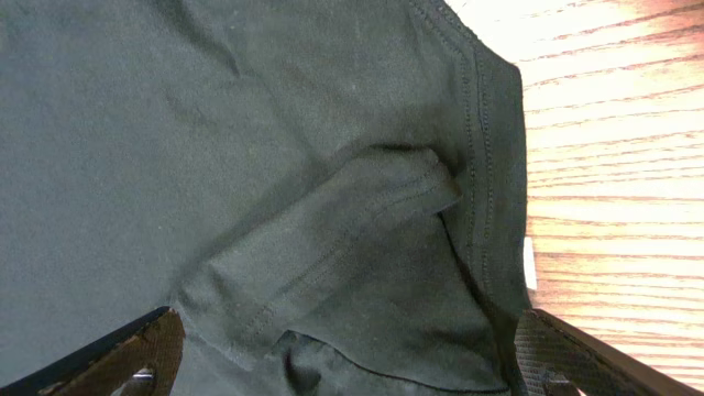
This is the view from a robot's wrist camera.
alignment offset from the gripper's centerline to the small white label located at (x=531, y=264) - 3.5in to the right / 1.3in down
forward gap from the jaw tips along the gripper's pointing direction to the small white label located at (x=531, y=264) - 2.9in
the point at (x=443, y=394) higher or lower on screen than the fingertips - lower
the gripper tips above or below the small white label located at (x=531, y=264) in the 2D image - below
